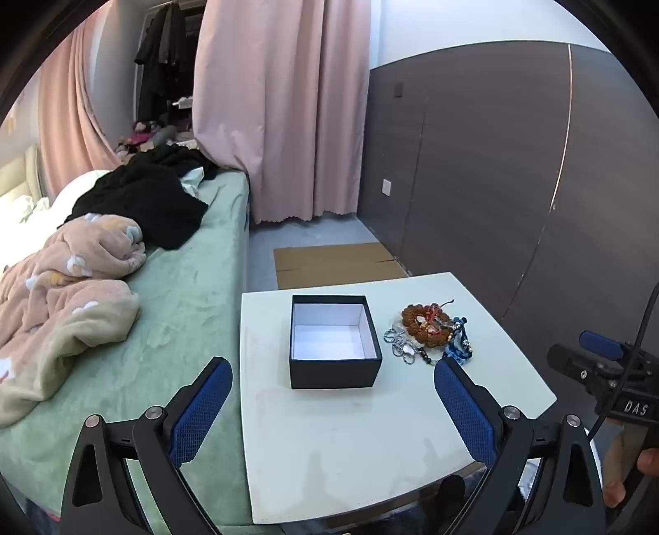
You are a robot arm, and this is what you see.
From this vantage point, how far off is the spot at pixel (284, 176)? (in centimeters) approx. 142.7 cm
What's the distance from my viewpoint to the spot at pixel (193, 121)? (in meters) approx. 0.993 m
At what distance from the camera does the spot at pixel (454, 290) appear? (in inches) approx. 18.2 in
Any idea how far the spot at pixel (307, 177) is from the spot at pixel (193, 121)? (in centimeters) approx. 79.0 cm
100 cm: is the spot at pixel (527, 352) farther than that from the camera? no
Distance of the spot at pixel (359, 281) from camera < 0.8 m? no
